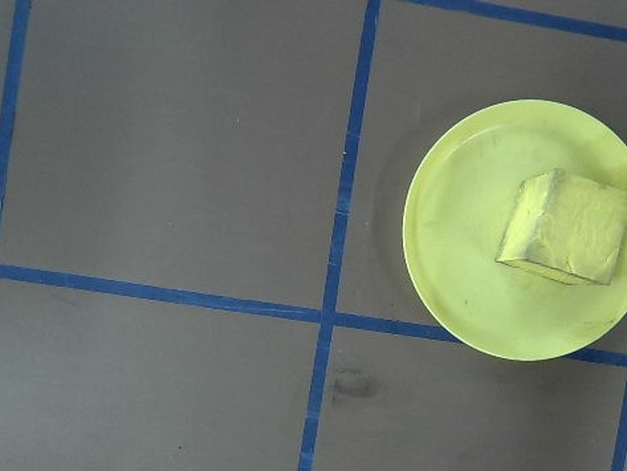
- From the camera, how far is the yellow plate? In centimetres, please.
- 45.4 cm.
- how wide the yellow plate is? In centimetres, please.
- 18.4 cm.
